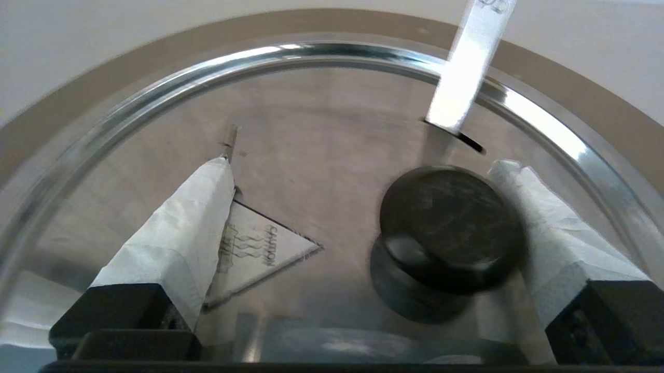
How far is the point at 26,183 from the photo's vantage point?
12.1 centimetres

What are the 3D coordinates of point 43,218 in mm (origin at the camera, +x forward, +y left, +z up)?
(119, 103, -10)

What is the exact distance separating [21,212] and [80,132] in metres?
0.037

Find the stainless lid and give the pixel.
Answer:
[321, 128]

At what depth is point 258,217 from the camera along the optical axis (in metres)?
0.131

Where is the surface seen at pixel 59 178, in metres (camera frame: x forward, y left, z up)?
(0.126, 0.103, 0.005)

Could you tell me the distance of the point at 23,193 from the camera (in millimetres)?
119

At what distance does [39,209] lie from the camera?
0.119 metres

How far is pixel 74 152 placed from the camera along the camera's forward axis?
0.131 meters

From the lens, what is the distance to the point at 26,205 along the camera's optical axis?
118 mm

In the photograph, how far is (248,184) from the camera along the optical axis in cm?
13.9

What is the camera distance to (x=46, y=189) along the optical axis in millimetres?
123
